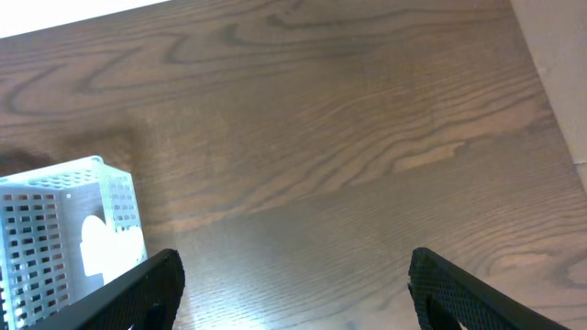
Say whether the white basket near (71, 191) is less than 24 centimetres from the pincer tips. (yes/no) no
